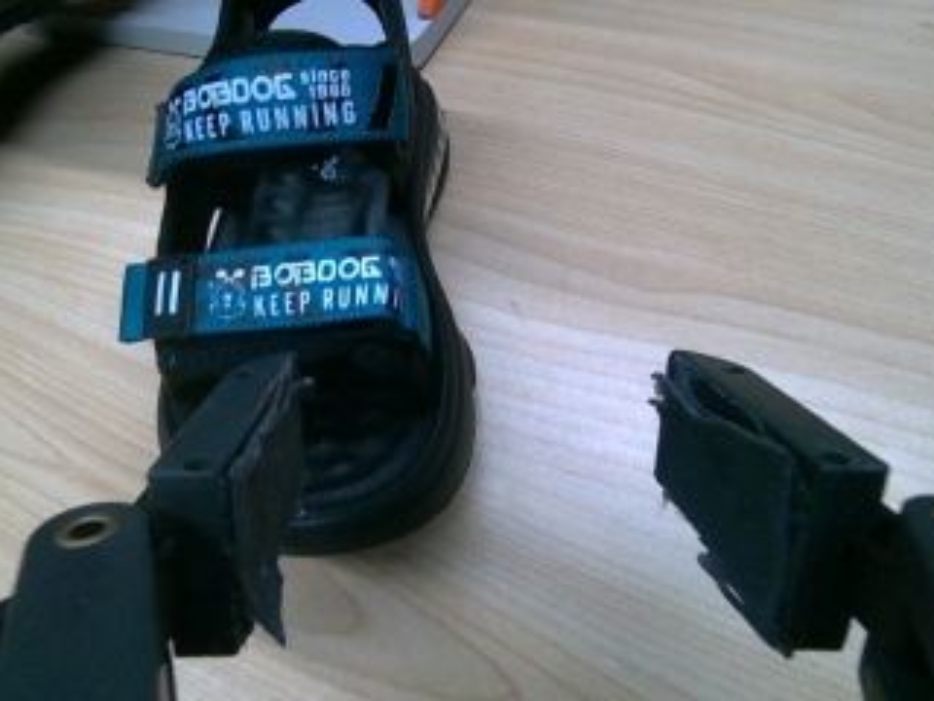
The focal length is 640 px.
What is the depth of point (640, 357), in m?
0.19
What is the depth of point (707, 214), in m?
0.21
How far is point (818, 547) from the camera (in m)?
0.07
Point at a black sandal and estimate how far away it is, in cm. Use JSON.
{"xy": [302, 141], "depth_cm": 13.9}
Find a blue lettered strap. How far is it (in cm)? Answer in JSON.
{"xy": [307, 97], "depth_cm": 13.6}
